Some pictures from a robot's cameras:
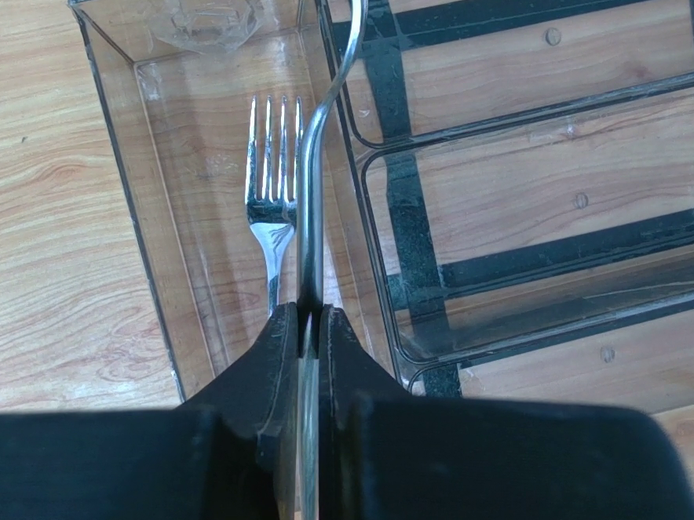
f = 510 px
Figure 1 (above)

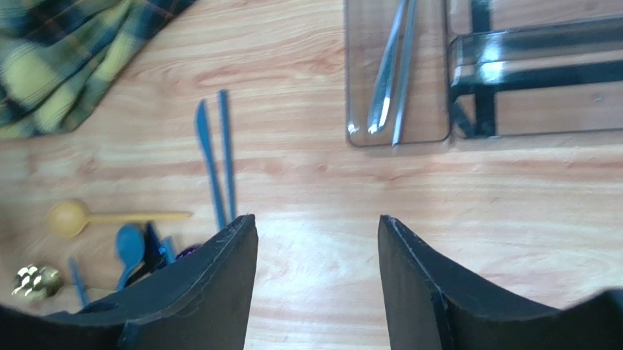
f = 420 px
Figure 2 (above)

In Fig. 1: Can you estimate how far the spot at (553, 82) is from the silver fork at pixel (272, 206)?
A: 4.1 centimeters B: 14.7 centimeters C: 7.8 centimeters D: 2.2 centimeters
B

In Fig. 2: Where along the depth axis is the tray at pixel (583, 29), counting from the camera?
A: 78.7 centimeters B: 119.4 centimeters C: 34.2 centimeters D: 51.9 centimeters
C

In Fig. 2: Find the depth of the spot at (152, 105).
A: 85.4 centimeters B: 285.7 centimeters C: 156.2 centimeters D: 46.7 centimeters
D

